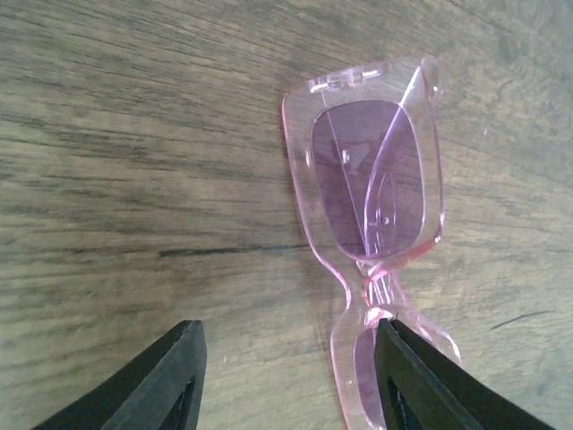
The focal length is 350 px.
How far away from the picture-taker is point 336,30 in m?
0.125

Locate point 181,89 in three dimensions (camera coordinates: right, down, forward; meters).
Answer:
(-0.029, -0.036, 0.099)

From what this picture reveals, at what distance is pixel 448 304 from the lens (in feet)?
0.571

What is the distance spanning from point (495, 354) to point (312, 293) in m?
0.145

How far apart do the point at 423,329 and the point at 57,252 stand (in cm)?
15.1

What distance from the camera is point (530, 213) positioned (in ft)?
0.686

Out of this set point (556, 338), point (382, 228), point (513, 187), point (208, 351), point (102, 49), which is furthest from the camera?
point (556, 338)

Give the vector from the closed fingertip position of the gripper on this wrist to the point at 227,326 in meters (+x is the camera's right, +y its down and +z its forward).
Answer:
(-0.020, 0.002, 0.018)

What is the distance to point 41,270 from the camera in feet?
0.280

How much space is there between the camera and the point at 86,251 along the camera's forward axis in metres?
0.090

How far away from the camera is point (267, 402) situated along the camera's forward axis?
12.3cm

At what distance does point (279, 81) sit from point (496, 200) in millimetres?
143

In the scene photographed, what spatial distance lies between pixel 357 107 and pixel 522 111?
0.410 ft

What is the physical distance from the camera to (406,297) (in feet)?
0.515

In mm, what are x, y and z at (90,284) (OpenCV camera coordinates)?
(-51, 18, 91)

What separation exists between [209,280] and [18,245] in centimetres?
4.9

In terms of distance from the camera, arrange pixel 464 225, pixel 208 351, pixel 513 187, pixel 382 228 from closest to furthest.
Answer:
1. pixel 208 351
2. pixel 382 228
3. pixel 464 225
4. pixel 513 187

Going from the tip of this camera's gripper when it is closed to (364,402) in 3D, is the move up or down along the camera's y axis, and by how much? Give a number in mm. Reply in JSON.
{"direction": "down", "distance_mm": 44}

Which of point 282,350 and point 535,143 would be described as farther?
point 535,143

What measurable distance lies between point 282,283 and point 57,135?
0.260 feet

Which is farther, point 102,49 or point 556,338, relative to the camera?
point 556,338

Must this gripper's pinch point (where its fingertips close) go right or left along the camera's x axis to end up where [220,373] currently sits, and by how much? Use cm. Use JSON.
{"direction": "left", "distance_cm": 2.2}

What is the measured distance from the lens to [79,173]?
0.088m

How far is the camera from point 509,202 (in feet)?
0.643

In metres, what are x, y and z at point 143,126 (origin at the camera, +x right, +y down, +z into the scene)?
(-0.038, -0.024, 0.095)

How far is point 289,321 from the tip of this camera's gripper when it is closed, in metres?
0.030

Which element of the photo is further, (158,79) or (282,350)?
(282,350)
